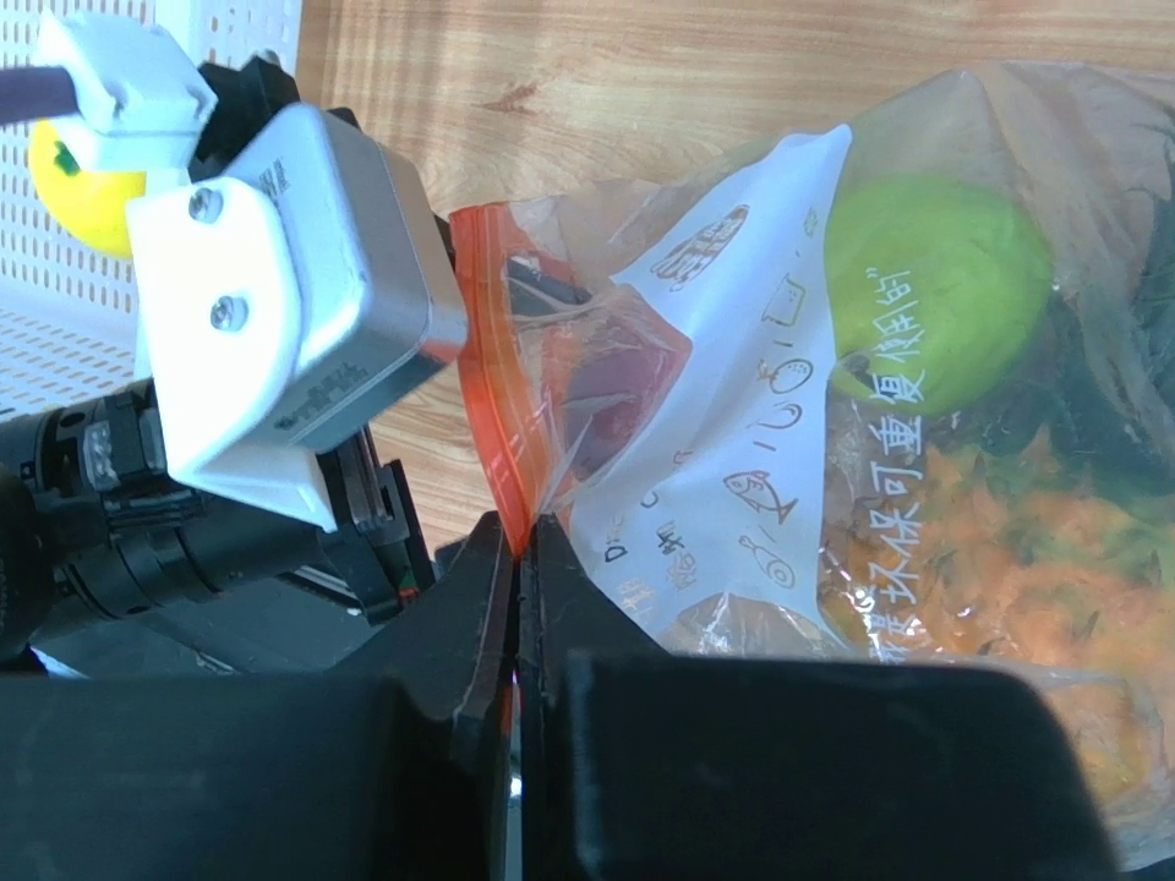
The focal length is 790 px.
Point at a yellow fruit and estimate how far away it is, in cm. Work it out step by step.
Position in the image: (935, 249)
Endpoints: (939, 178), (939, 414)
Size in pixels = 414 − 178 = 236 px
Physical size ≈ 7.5 cm
Depth = focal length × physical size / size in pixels = 790 × 7.5 / 236 = 25.1 cm
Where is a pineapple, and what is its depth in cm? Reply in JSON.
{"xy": [1088, 573], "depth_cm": 24.1}
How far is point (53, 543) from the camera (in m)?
0.173
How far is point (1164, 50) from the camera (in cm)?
22.7
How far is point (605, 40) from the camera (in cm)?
29.5
